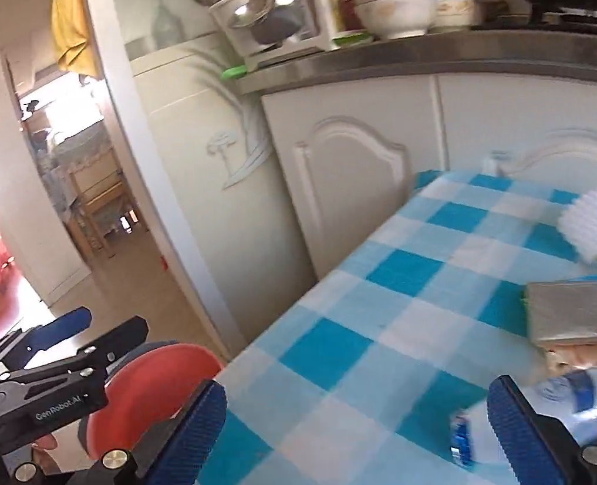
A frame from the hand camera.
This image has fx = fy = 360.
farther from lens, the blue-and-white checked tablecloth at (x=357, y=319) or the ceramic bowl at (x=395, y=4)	the ceramic bowl
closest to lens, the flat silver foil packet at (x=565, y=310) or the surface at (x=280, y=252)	the flat silver foil packet at (x=565, y=310)
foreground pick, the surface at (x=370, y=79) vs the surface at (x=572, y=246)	the surface at (x=572, y=246)
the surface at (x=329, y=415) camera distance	8.6 inches
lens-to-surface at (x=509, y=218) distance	13.6 inches
